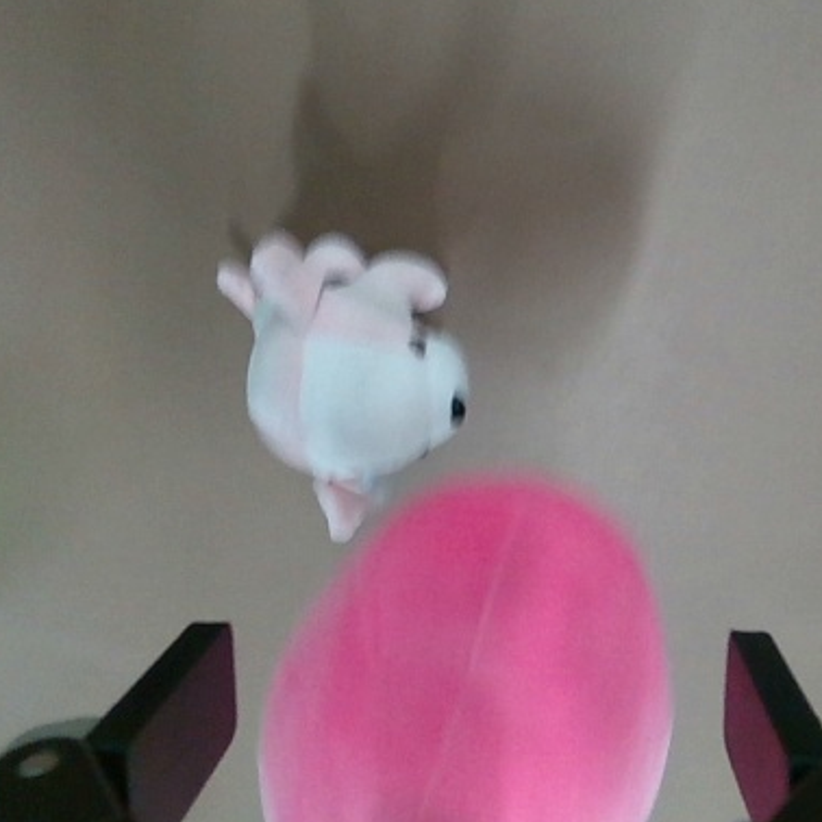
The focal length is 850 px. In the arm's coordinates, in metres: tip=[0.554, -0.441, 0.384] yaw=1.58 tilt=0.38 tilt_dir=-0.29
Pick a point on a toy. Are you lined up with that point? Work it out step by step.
Toy: at (475, 705)
Going straight down, the gripper lands at: (590, 187)
Gap right in the image ~ -0.010 m
Gap up in the image ~ -0.053 m
Image right, in the arm's axes = (cos(yaw), sin(yaw)) = (cos(1.58), sin(1.58)) = (-0.009, 1.000)
Image up, in the arm's axes = (-sin(yaw), cos(yaw)) = (-1.000, -0.009)
Move = gap right * image right + gap up * image up = -0.010 * (-0.009, 1.000) + (-0.053) * (-1.000, -0.009) = (0.053, -0.010) m
New position = tip + move = (0.554, -0.441) + (0.053, -0.010) = (0.607, -0.451) m
Distance to move = sqrt(0.053**2 + (-0.010)**2) = 0.054 m
Lined up (within 0.02 m)? 0.054 >= 0.02, so no
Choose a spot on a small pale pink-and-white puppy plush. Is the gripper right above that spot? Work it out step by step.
Small pale pink-and-white puppy plush: at (351, 383)
Going straight down, the gripper lands at: (590, 187)
Gap right in the image ~ -0.119 m
Gap up in the image ~ -0.076 m
Image right, in the arm's axes = (cos(yaw), sin(yaw)) = (cos(1.58), sin(1.58)) = (-0.009, 1.000)
Image up, in the arm's axes = (-sin(yaw), cos(yaw)) = (-1.000, -0.009)
Move = gap right * image right + gap up * image up = -0.119 * (-0.009, 1.000) + (-0.076) * (-1.000, -0.009) = (0.077, -0.118) m
New position = tip + move = (0.554, -0.441) + (0.077, -0.118) = (0.631, -0.559) m
Distance to move = sqrt(0.077**2 + (-0.118)**2) = 0.141 m
Lined up (within 0.02 m)? 0.141 >= 0.02, so no
